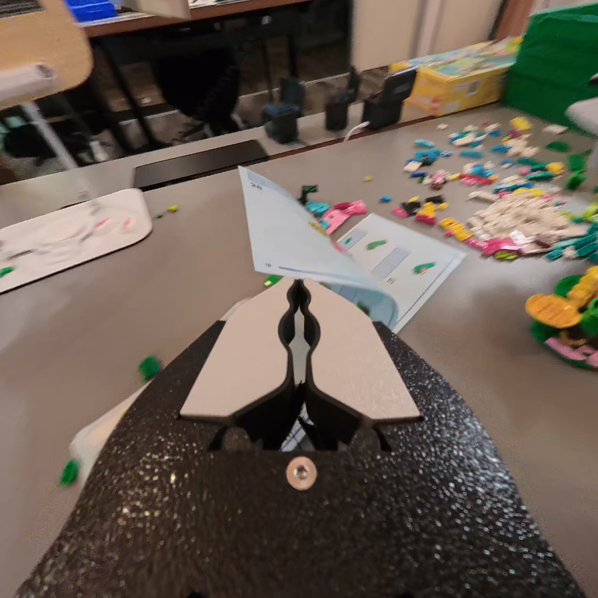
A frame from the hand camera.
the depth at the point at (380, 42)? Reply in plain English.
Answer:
The estimated depth of the point at (380, 42) from the camera is 325.4 cm.
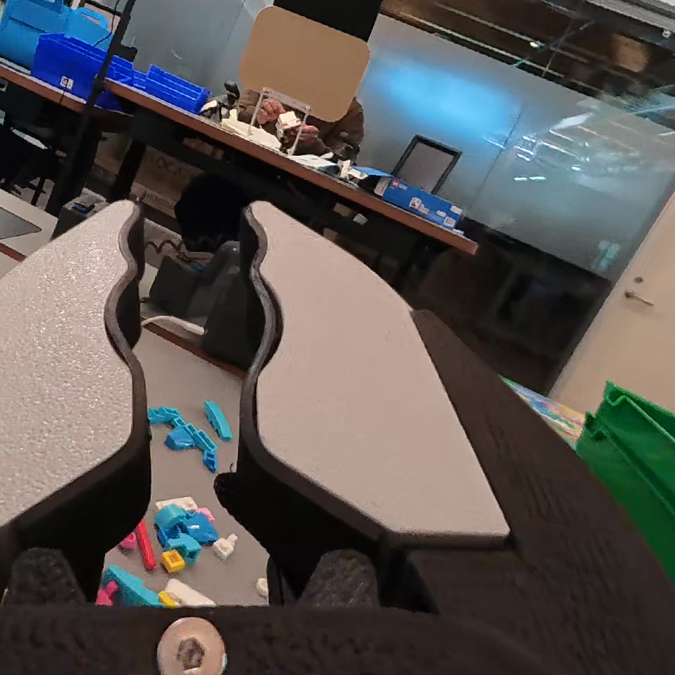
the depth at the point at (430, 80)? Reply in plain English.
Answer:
The estimated depth of the point at (430, 80) from the camera is 375.4 cm.
